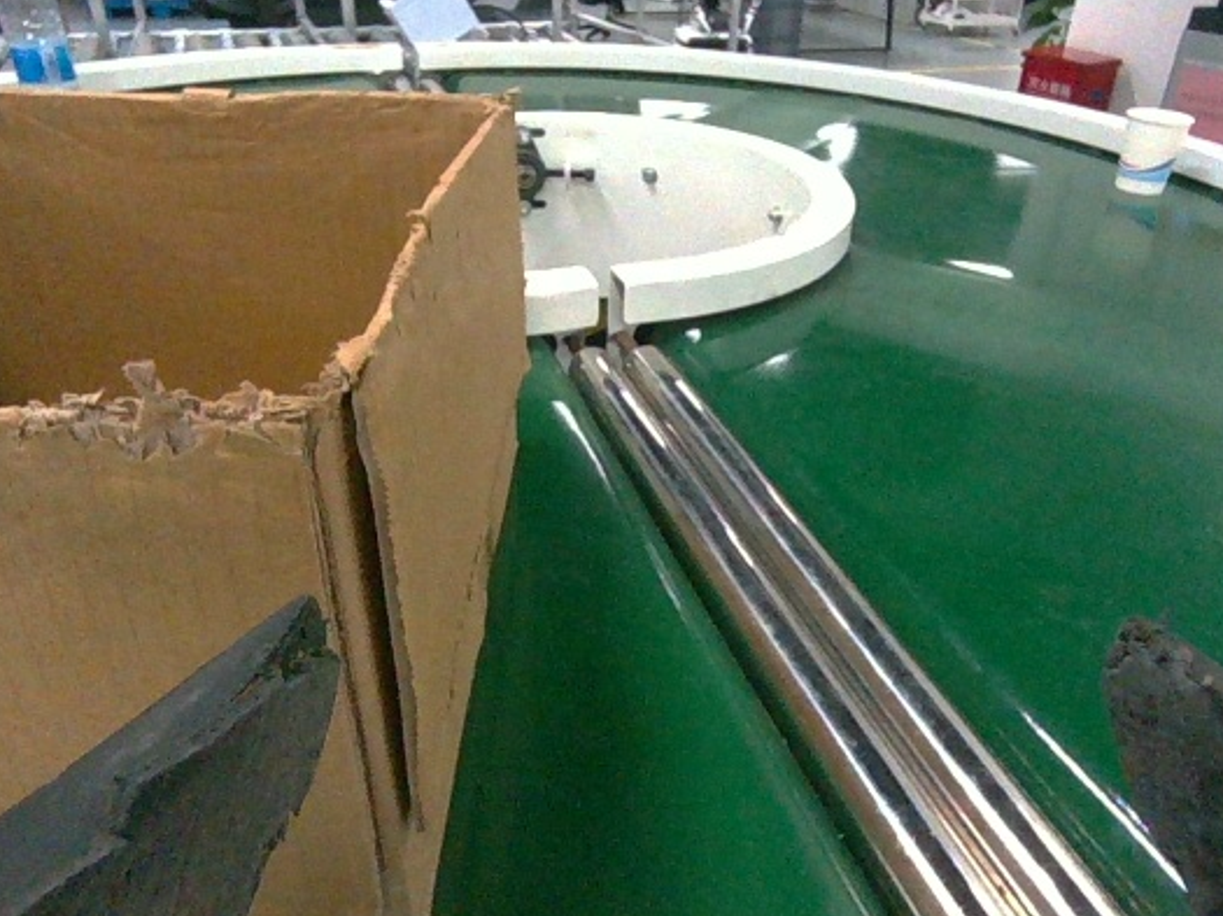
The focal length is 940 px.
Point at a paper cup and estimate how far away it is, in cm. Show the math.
Position in the image: (1151, 148)
Edge pixels: (1147, 194), (1160, 111)
Apparent span = √((1160 − 1147)² + (194 − 111)²) = 84 px
Real span ≈ 9.7 cm
Distance from the camera = focal length × real span / apparent span = 940 × 9.7 / 84 = 108.5 cm
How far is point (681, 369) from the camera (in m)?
0.67
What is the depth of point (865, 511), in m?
0.52
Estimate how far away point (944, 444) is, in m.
0.59
